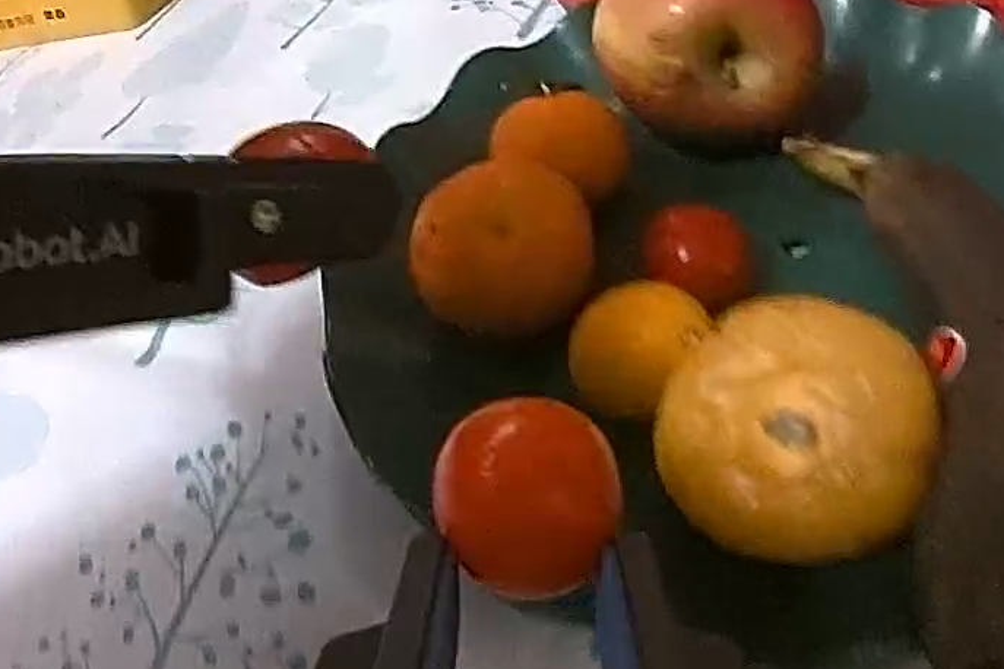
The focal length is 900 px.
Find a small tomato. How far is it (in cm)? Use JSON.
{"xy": [699, 253], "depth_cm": 21.0}
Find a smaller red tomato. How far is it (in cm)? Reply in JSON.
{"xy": [525, 495], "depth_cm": 11.4}
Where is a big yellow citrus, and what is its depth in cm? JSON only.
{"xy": [794, 427], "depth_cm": 15.1}
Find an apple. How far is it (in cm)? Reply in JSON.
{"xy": [708, 35], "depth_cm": 23.3}
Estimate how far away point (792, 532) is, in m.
0.151
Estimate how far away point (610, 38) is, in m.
0.246
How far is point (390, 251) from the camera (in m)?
0.246
